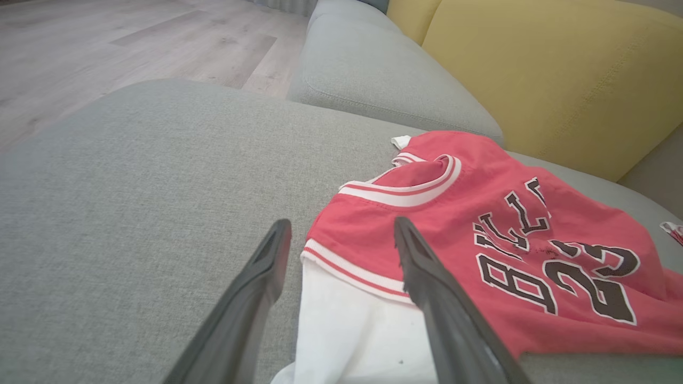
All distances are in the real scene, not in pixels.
Distance between point (96,56) and point (132,102) please
Answer in a sentence. Answer: The 3D distance between point (96,56) and point (132,102) comes to 1319 millimeters.
Distance of point (103,297) from the lens? Answer in a sentence. Answer: Seen from the camera, point (103,297) lies at a depth of 146 millimeters.
What's the depth of point (126,188) in this frame? Answer in a sentence. Answer: Point (126,188) is at a depth of 202 millimeters.
Which one is more in the foreground, point (578,220) or point (578,26)? Answer in a sentence. Answer: Measured from the camera, the closer of point (578,220) and point (578,26) is point (578,220).
